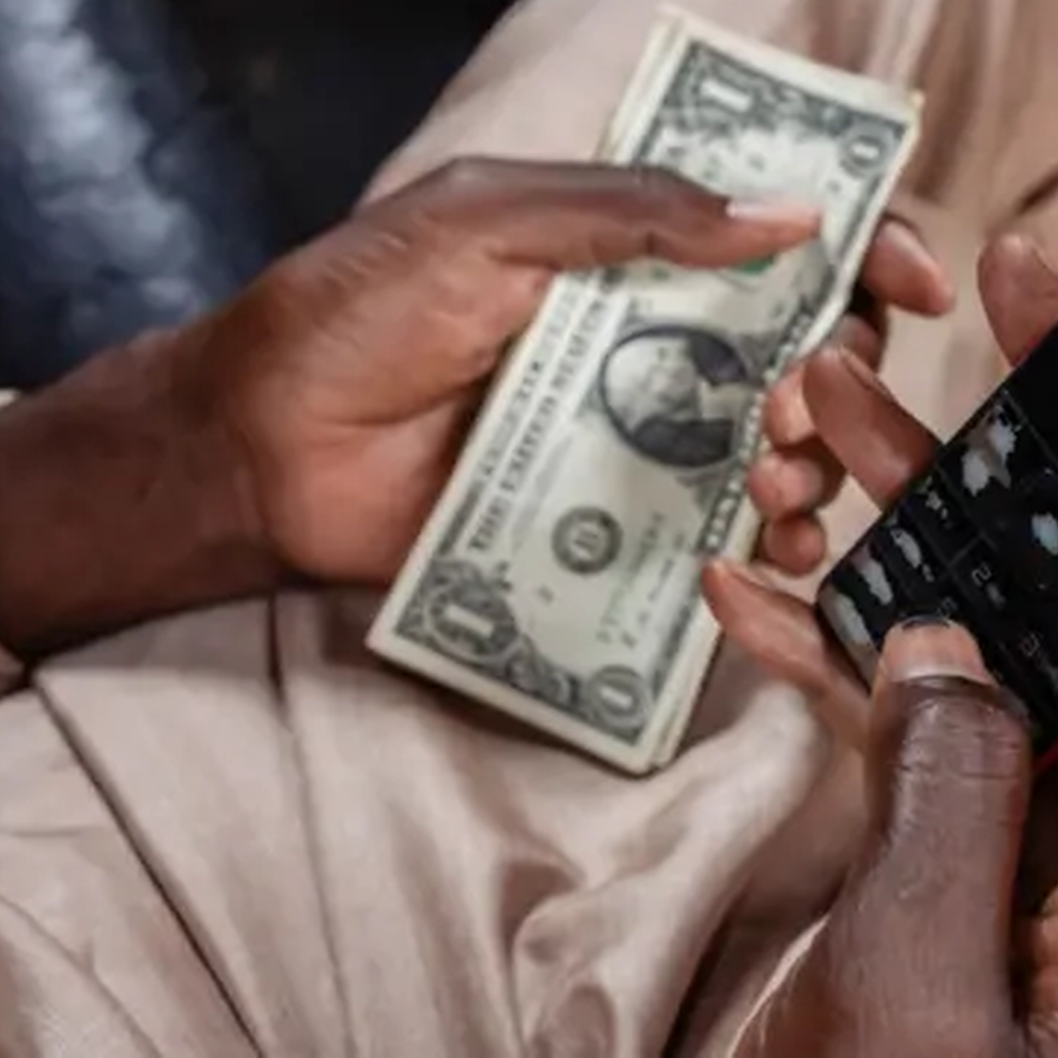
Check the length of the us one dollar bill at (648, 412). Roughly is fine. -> 14 centimetres
